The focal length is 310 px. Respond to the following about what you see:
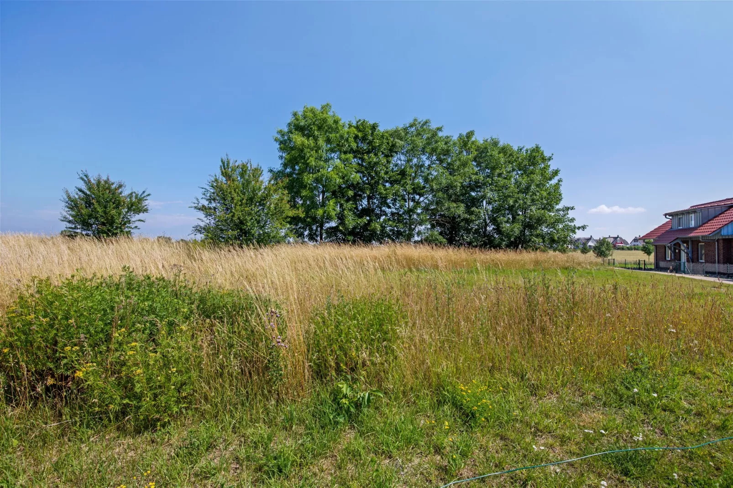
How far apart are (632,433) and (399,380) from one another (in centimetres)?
205

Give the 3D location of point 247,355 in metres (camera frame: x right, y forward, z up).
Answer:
(-1.27, 3.29, -1.19)

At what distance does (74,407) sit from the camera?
2.87m

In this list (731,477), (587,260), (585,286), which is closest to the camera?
(731,477)

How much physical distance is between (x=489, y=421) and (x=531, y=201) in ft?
89.5

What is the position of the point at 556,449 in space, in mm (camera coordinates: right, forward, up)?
(1535, 2486, -1668)

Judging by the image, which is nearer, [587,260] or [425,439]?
[425,439]

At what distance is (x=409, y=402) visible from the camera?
3.09m

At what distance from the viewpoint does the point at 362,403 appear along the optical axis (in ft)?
9.34

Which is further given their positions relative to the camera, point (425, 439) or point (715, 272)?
point (715, 272)

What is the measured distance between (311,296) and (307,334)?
0.75m

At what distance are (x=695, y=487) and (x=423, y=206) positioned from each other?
24.7 meters

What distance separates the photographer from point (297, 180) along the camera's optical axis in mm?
24406

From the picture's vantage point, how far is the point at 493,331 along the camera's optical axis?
423cm

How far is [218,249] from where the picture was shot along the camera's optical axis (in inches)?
396

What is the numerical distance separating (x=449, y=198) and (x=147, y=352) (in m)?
25.4

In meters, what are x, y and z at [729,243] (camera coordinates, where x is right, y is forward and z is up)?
(28.74, 24.34, 0.05)

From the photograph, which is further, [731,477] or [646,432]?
[646,432]

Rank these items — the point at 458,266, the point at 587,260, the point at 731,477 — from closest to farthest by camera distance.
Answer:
the point at 731,477, the point at 458,266, the point at 587,260

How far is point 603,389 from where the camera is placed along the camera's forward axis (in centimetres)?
340

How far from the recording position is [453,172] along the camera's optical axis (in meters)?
26.7

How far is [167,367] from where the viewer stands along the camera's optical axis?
2.86 m

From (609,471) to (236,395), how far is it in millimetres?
3207
